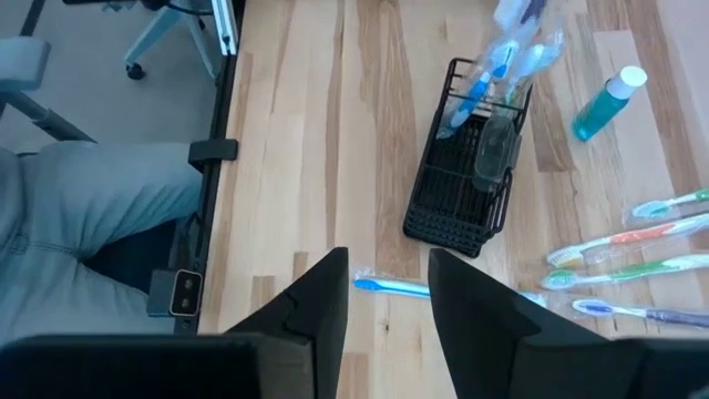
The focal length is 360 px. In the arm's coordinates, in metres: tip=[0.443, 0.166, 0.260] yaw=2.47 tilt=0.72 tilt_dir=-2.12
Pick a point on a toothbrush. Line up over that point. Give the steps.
Toothbrush: at (567, 256)
Spot straight below the gripper: (393, 312)
Gap right in the picture ≈ 0.171 m
Gap up in the picture ≈ 0.049 m
Picture right, in the arm's axes = (cos(yaw), sin(yaw)) = (cos(2.47), sin(2.47)) = (-0.783, 0.622)
Picture up, in the arm's axes = (-sin(yaw), cos(yaw)) = (-0.622, -0.783)
Move = gap right × picture right + gap up × picture up = 0.171 × (-0.783, 0.622) + 0.049 × (-0.622, -0.783) = (-0.164, 0.068) m
Goal = tip + move = (0.443, 0.166) + (-0.164, 0.068) = (0.279, 0.234) m
Length of the move = √((-0.164)² + 0.068²) = 0.178 m
Already lined up (within 0.02 m)? 0.178 ≥ 0.02, so no
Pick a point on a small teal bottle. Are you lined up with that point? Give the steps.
Small teal bottle: at (612, 99)
Spot straight below the gripper: (393, 312)
Gap right in the picture ≈ 0.212 m
Gap up in the picture ≈ 0.185 m
Picture right, in the arm's axes = (cos(yaw), sin(yaw)) = (cos(2.47), sin(2.47)) = (-0.783, 0.622)
Picture up, in the arm's axes = (-sin(yaw), cos(yaw)) = (-0.622, -0.783)
Move = gap right × picture right + gap up × picture up = 0.212 × (-0.783, 0.622) + 0.185 × (-0.622, -0.783) = (-0.281, -0.013) m
Goal = tip + move = (0.443, 0.166) + (-0.281, -0.013) = (0.162, 0.153) m
Length of the move = √((-0.281)² + (-0.013)²) = 0.281 m
Lined up (within 0.02 m)? 0.281 ≥ 0.02, so no
